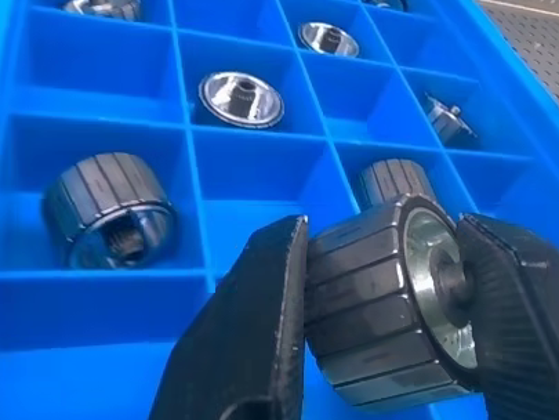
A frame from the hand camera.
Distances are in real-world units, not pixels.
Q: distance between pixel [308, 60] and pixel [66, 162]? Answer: Best guess: 0.109 metres.
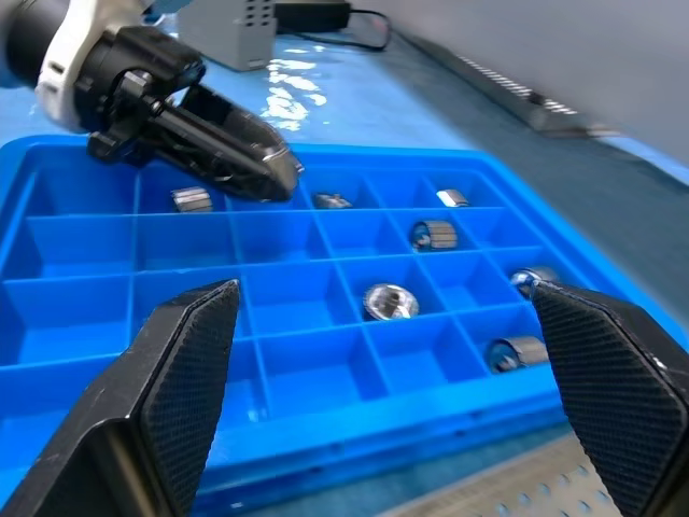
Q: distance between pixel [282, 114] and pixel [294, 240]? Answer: Best guess: 0.265 metres.
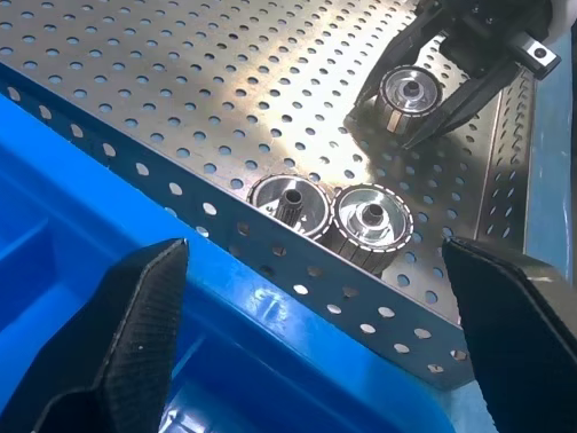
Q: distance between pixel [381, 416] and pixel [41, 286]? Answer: Best guess: 0.109 metres.
